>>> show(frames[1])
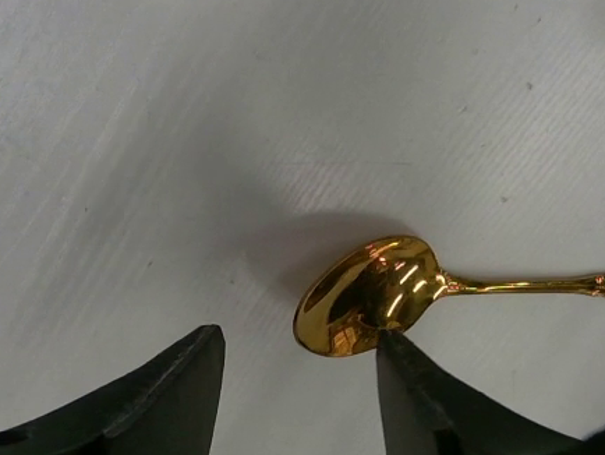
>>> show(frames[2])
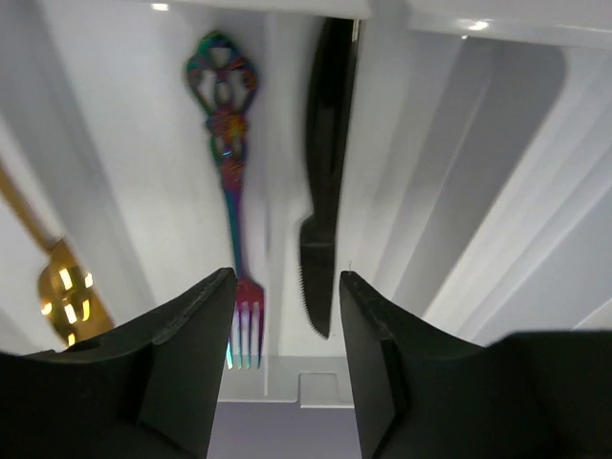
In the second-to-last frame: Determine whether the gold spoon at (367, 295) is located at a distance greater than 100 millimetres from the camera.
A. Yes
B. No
A. Yes
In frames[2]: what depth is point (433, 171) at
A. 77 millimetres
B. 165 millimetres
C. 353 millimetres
B. 165 millimetres
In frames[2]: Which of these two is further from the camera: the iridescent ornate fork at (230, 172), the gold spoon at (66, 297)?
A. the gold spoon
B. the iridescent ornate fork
A. the gold spoon
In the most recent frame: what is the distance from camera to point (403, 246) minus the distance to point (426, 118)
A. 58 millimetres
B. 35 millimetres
A. 58 millimetres
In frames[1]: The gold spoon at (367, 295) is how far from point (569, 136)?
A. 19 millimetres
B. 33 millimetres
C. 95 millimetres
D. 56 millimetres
C. 95 millimetres
